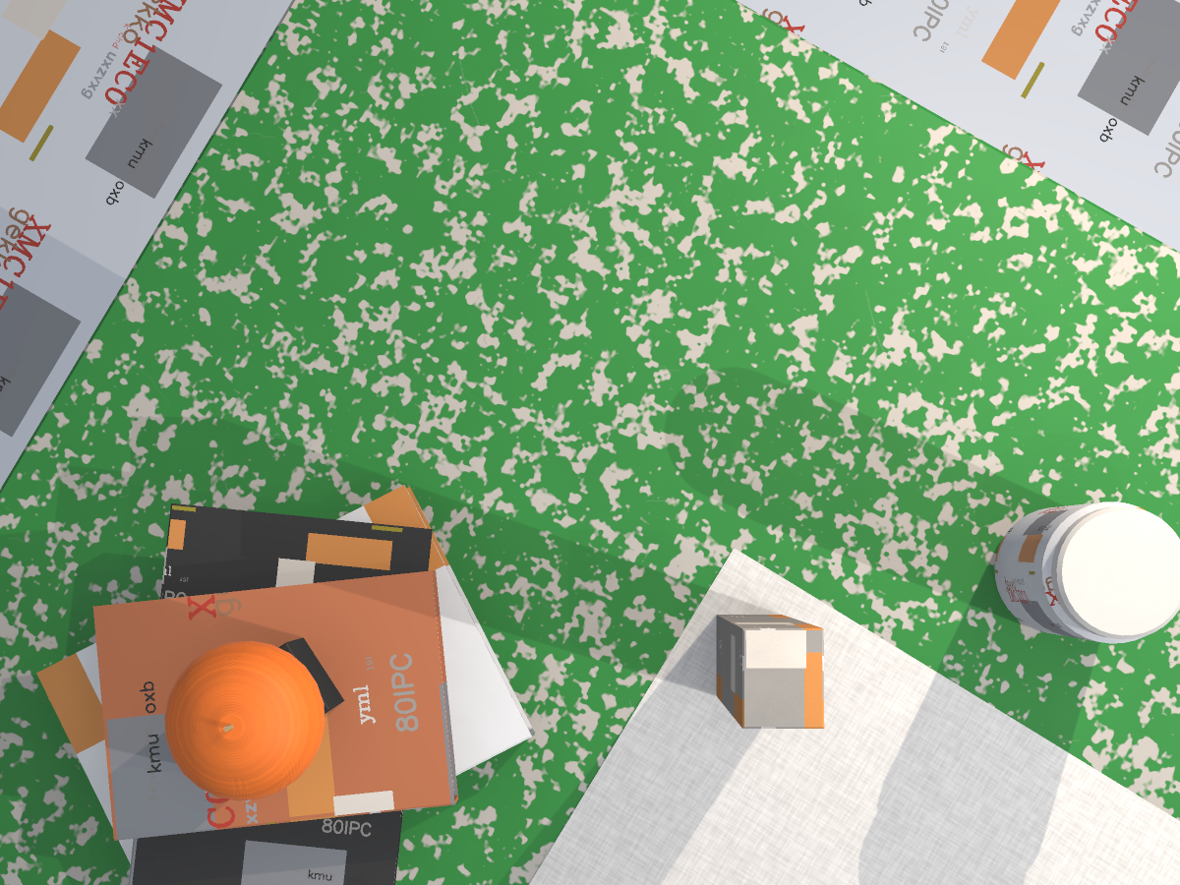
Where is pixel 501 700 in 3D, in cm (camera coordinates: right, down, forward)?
(-4.7, 13.6, 98.9)

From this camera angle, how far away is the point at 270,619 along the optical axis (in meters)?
0.957

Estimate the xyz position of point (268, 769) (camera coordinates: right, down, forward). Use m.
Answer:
(-0.144, 0.147, 0.841)

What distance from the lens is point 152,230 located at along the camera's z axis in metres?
1.709

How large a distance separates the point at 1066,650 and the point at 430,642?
1.135 ft

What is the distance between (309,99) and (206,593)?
0.279m

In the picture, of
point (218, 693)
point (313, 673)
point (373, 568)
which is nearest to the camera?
point (218, 693)

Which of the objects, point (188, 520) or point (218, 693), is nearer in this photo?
point (218, 693)

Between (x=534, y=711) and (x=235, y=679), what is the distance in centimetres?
22.4

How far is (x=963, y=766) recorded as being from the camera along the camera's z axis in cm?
101.5

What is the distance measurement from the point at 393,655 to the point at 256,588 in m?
0.086

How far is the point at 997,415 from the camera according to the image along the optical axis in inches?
40.42

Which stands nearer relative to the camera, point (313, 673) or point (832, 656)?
point (313, 673)

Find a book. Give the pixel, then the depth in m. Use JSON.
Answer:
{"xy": [363, 733], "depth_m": 0.953}

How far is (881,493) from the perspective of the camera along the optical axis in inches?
40.34

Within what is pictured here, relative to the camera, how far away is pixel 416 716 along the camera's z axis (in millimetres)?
954

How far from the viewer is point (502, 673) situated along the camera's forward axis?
1019 mm

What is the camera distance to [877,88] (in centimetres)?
103.8
